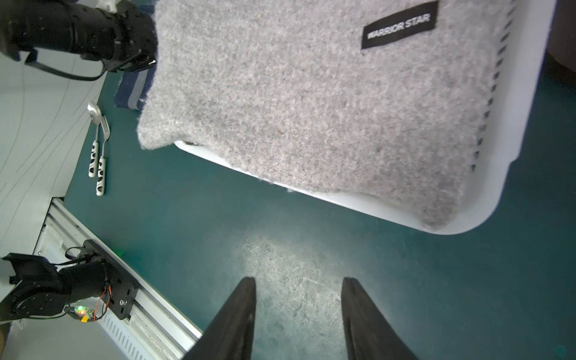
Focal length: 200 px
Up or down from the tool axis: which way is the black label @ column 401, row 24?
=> Up
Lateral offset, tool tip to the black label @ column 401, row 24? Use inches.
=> Right: 2.9 inches
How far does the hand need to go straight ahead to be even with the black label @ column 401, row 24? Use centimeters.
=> 11.0 centimeters
